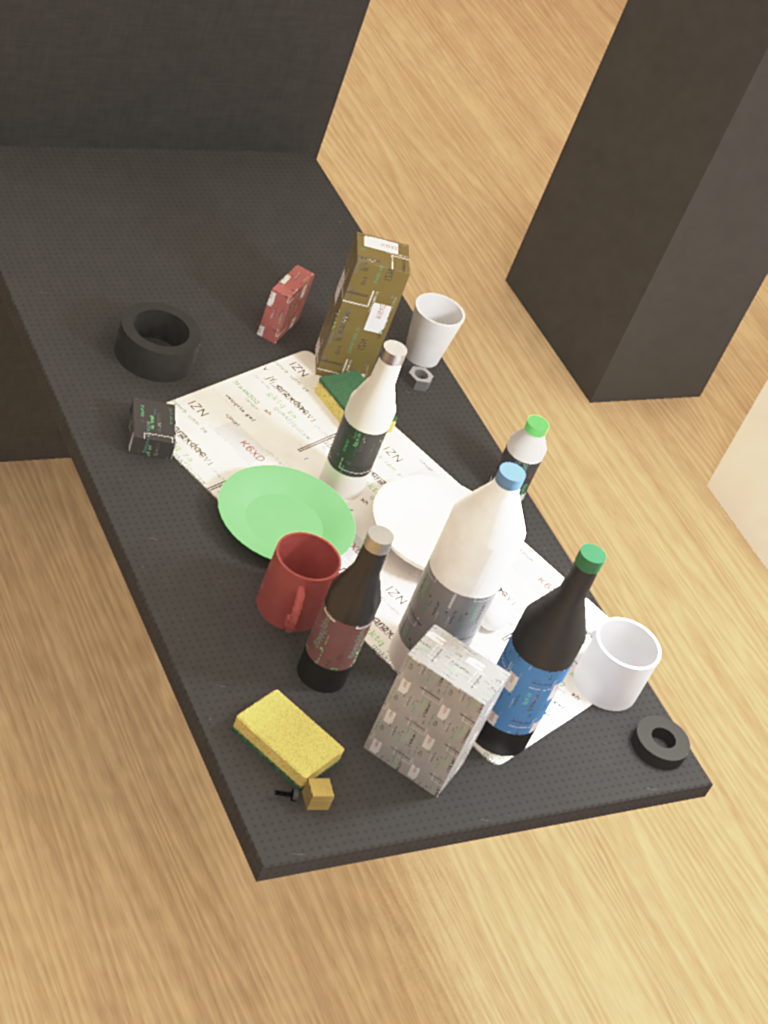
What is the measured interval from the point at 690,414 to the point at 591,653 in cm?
180.5

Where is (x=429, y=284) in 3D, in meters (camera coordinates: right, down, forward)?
(0.098, -0.488, 4.054)

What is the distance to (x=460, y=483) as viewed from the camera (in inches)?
99.86

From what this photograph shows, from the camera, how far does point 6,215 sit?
265.5 cm

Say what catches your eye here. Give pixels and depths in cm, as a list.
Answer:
- bottle (540, 656): 208.3 cm
- sponge (287, 739): 207.7 cm

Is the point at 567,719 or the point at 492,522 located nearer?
the point at 492,522

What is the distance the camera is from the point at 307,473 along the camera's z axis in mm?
2422

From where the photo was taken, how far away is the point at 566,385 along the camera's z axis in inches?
155.11

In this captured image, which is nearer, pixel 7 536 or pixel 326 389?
pixel 326 389

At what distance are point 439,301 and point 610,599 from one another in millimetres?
976

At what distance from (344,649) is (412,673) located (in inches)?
4.61

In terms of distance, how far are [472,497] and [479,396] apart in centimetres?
173.5

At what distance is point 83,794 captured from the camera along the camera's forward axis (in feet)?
9.160

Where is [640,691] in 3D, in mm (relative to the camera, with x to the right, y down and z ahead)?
(313, 219, 2308)

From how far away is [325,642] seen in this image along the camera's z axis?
2.131 metres

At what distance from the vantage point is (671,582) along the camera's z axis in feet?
11.735

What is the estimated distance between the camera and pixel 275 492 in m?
2.396
